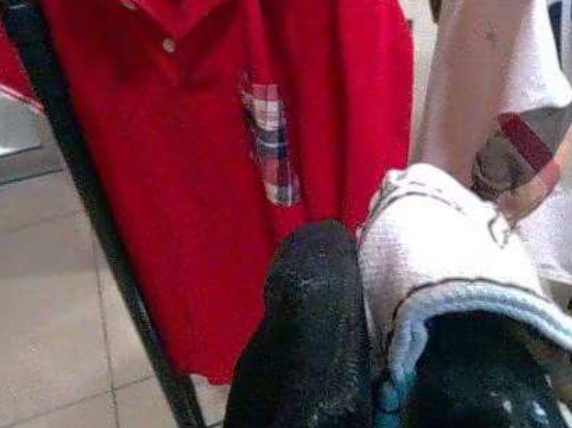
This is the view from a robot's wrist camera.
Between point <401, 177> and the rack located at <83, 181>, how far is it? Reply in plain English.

approx 47.5 cm

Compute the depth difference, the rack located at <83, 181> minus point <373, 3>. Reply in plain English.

19.0 cm behind.

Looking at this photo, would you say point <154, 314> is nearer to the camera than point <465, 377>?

Nope

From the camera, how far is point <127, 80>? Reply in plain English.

47.1 cm, roughly.

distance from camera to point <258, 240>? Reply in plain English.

Estimated at 52.8 cm.

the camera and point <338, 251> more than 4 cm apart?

Yep

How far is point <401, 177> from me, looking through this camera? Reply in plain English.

About 9.6 cm.

